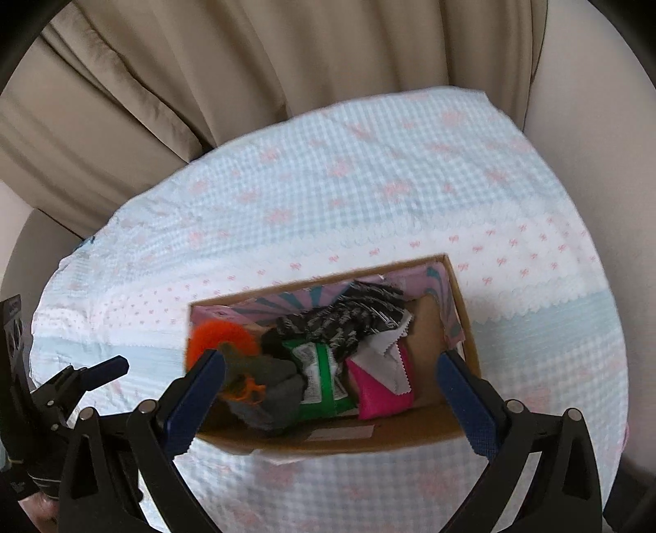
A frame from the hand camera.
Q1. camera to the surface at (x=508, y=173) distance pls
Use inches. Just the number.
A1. 13

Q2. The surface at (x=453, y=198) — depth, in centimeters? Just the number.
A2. 34

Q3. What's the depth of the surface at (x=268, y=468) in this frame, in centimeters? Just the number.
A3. 27

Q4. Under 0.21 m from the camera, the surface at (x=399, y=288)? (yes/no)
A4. No.

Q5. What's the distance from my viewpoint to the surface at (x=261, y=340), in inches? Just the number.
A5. 12

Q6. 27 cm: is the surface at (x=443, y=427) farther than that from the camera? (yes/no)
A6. No.

